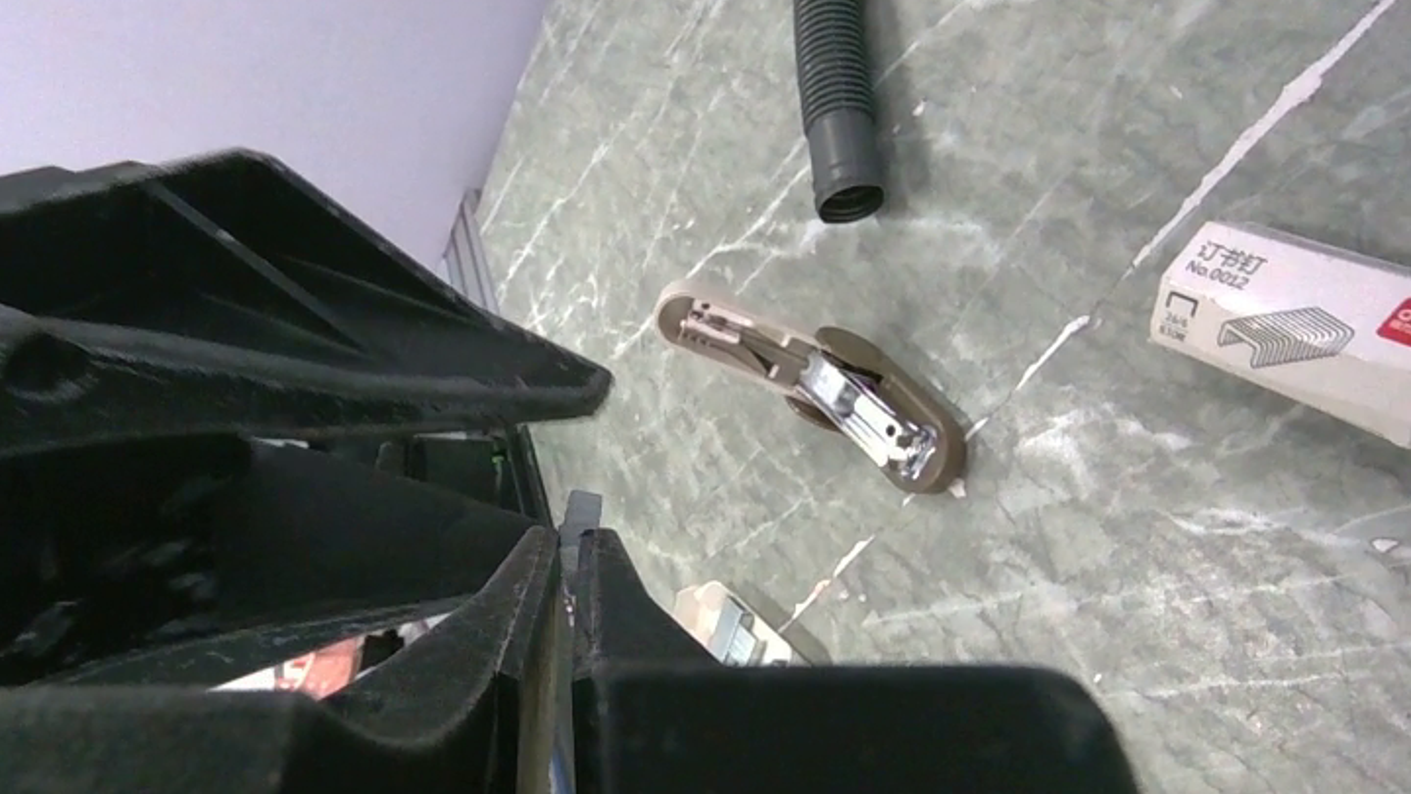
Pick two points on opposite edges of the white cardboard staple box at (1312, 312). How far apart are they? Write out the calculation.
Real size ~ 2.9 cm
Endpoints: (1279, 391), (1339, 249)
Apparent size = sqrt((1339 - 1279)**2 + (391 - 249)**2) = 154 px
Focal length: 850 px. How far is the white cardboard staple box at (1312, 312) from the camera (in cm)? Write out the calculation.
Depth = focal length * real size / apparent size = 850 * 2.9 / 154 = 16.0 cm
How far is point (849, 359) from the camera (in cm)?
28.1
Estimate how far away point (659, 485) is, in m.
0.42
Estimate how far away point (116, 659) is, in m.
0.13
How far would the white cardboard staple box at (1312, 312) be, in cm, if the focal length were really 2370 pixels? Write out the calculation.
Depth = focal length * real size / apparent size = 2370 * 2.9 / 154 = 44.6 cm
